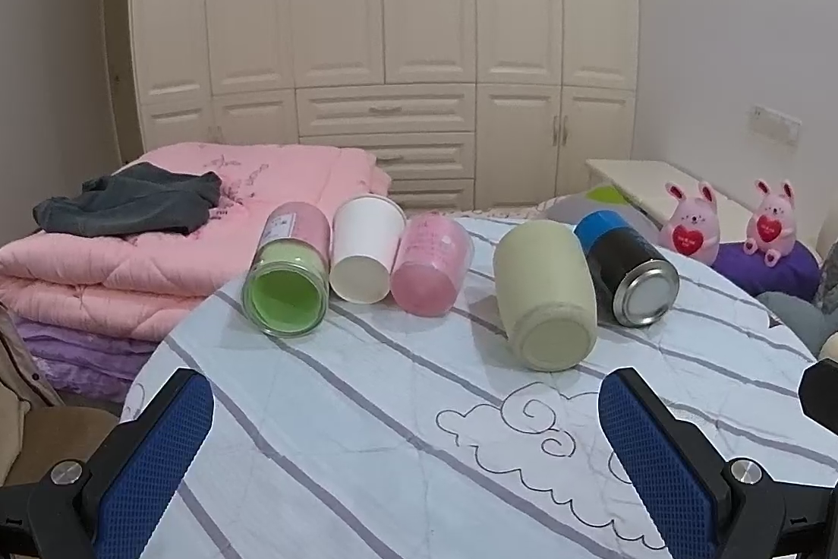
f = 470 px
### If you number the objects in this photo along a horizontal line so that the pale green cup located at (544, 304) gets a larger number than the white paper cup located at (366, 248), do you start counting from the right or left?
left

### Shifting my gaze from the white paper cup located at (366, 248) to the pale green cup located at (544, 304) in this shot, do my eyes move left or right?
right

